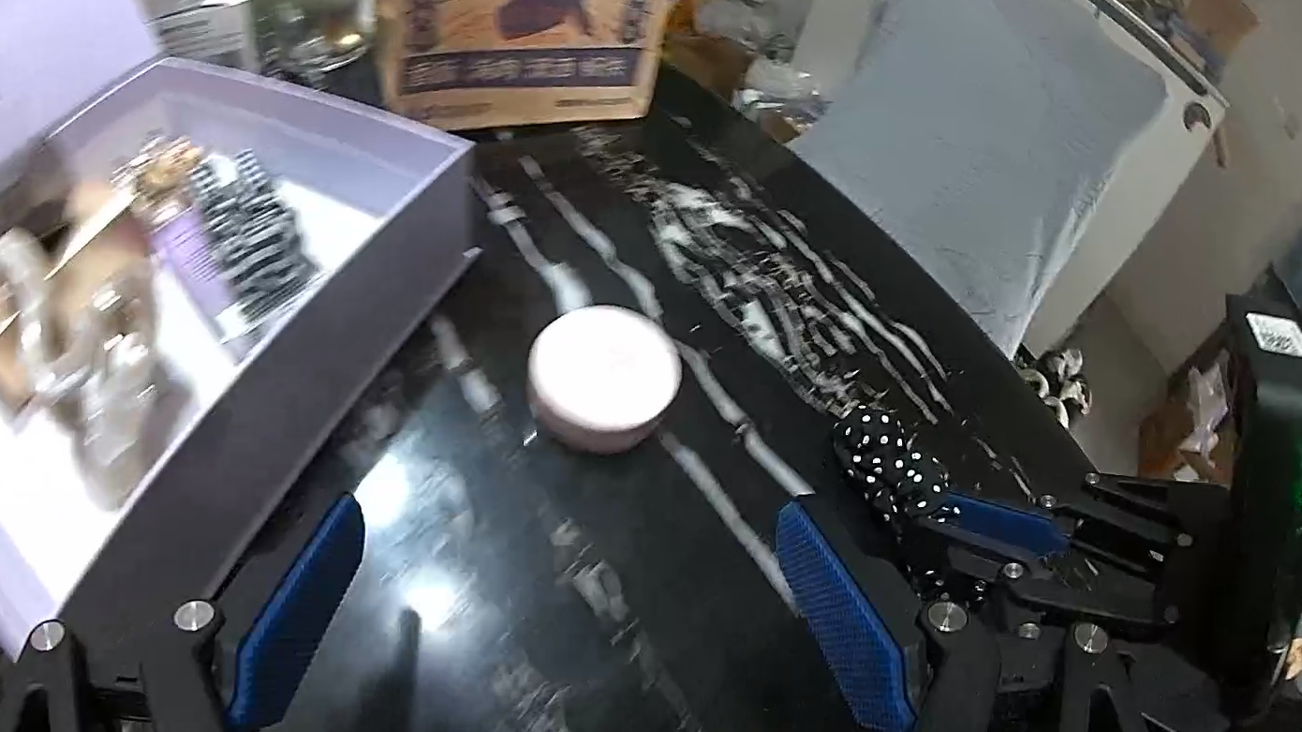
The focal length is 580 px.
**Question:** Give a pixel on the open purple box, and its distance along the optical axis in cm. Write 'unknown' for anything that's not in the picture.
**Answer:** (344, 304), 16.7 cm

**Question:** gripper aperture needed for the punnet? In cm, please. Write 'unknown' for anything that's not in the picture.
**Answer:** unknown

